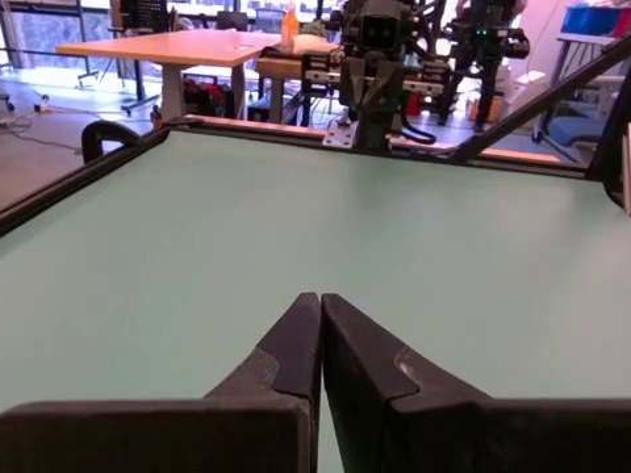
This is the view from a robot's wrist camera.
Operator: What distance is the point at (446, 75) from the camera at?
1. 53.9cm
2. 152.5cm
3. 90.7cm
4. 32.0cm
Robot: 1
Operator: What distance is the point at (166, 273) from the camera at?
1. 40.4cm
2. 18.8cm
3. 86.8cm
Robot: 1
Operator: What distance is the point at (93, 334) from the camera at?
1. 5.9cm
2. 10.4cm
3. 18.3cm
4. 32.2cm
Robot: 4
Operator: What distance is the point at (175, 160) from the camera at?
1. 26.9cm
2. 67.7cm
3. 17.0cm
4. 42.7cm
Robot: 2
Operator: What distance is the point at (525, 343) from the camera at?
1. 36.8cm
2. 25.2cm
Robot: 1
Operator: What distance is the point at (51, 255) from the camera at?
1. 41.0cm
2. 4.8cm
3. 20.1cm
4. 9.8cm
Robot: 1
